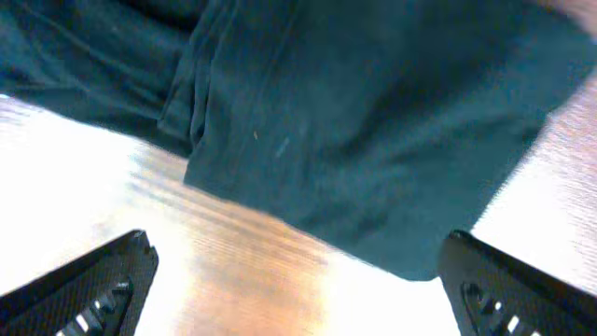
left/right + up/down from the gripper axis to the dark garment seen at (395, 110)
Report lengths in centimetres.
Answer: 4.1 cm to the right, then 4.0 cm up
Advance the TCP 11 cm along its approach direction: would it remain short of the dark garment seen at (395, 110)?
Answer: No
